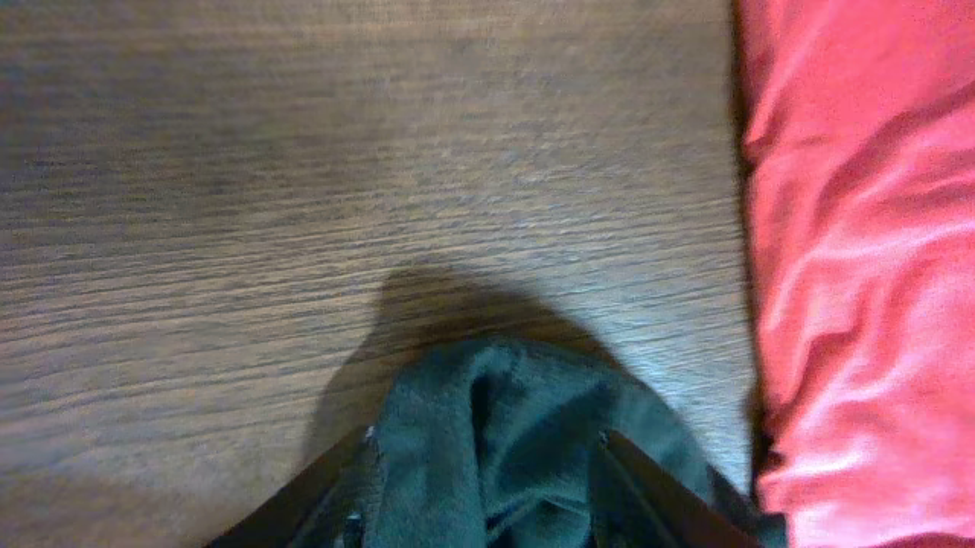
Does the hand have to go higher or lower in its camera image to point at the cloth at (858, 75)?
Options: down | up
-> up
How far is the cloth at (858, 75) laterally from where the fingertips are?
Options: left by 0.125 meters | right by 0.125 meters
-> right by 0.125 meters
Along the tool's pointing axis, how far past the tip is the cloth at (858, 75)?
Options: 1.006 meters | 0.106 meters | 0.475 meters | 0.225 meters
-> 0.106 meters
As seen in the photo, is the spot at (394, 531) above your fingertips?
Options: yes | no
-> no
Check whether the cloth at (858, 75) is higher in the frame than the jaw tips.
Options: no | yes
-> yes
